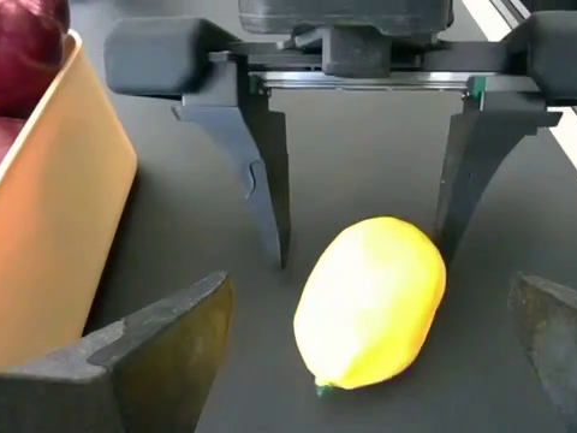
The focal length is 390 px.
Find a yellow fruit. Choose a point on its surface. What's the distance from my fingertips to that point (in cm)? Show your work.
Where the fingertips would meet: pixel (373, 288), depth: about 11.0 cm
Yellow fruit: pixel (373, 294), depth: about 12.4 cm
Forward = object depth - fingertip depth = 12.4 - 11.0 = 1.4 cm
Right of the fingertips: about 0.1 cm
Down from the fingertips: about 0.4 cm
Distance = sqrt(forward^2 + right^2 + down^2) = sqrt(1.4^2 + 0.1^2 + 0.4^2) = 1.5 cm
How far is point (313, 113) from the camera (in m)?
0.259
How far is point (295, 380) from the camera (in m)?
0.161
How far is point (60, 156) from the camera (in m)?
0.165
